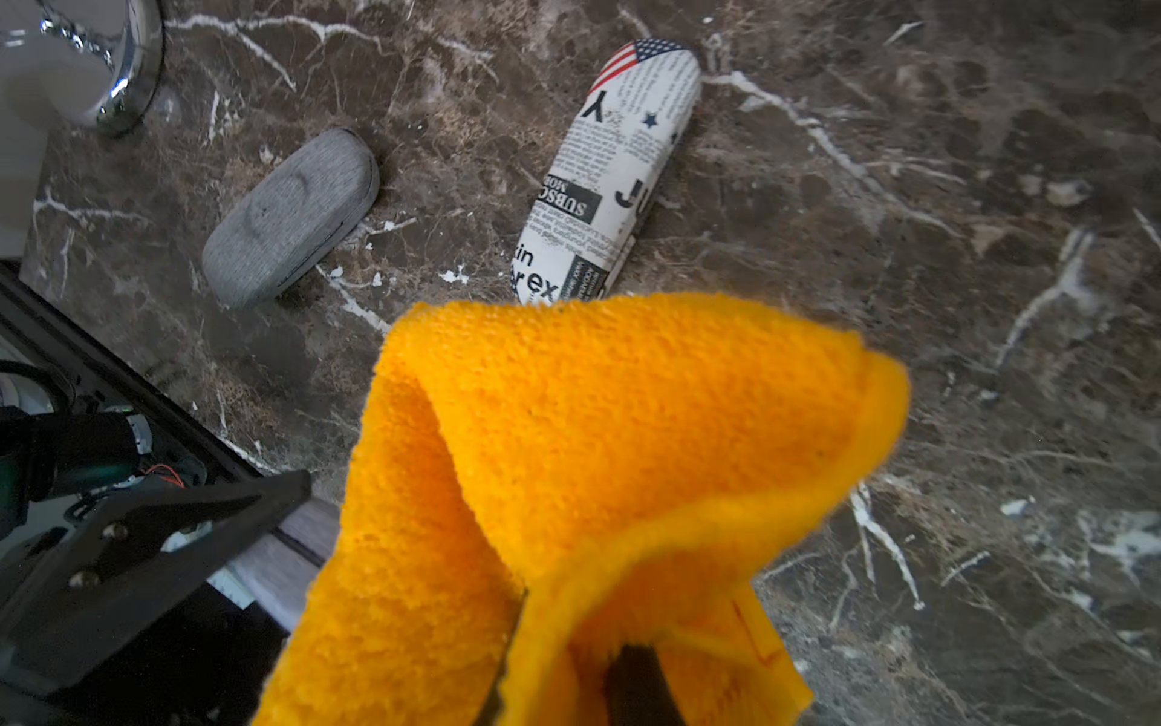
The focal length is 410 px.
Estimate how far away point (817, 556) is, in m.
0.23
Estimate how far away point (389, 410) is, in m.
0.09
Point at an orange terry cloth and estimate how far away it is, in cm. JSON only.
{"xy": [598, 455], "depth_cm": 7.0}
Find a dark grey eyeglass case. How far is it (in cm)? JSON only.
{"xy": [288, 222], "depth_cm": 29.1}
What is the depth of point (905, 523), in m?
0.22
